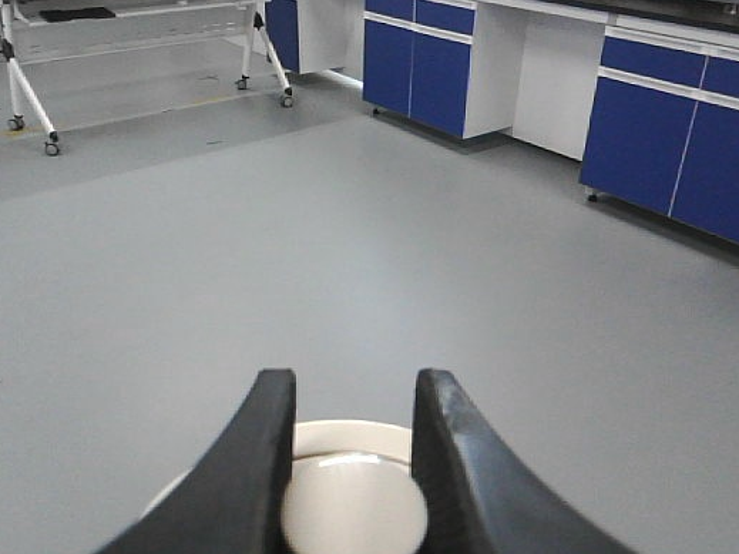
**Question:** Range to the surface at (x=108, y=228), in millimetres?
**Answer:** ~2539 mm

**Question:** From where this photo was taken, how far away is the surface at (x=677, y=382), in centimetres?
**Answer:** ~183.2 cm

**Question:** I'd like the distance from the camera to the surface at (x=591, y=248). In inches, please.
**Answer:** ~97.5 in

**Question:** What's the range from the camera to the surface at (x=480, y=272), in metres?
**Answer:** ~2.309 m

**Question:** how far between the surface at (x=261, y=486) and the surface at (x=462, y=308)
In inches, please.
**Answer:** ~80.8 in

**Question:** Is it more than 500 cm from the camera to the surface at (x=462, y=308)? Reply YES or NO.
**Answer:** NO

